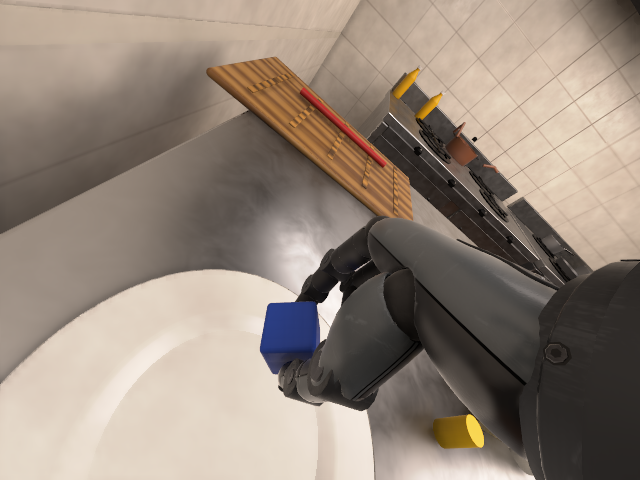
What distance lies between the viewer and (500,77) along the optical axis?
7.402ft

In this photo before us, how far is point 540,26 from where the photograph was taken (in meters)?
2.01

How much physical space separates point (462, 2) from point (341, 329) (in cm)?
297.6

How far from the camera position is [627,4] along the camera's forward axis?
1.85m

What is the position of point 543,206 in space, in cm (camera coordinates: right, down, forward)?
(255.0, -38.2, 286.0)

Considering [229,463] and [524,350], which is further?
[229,463]

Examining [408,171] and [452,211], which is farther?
[452,211]

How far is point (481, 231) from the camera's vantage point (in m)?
1.87

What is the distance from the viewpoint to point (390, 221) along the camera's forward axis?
0.12m

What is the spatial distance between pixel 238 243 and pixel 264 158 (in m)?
0.21

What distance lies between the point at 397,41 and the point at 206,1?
2.27 metres

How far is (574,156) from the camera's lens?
2499mm

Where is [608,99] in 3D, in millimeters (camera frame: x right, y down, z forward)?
(2517, -1226, 2186)

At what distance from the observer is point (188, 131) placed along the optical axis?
0.96 metres

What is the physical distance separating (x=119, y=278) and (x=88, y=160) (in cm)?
58.4

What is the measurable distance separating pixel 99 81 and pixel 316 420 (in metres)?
0.70

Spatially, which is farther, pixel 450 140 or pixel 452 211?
pixel 450 140

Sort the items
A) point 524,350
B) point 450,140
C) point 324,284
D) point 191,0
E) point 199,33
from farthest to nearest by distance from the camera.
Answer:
point 450,140
point 199,33
point 191,0
point 324,284
point 524,350

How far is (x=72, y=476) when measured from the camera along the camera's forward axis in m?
0.15

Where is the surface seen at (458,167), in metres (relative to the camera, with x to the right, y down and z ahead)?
(1.122, -0.587, 2.031)

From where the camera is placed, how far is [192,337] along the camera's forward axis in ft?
0.75

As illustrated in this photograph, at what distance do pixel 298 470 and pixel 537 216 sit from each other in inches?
129.58

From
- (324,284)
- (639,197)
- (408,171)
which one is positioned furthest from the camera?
(639,197)
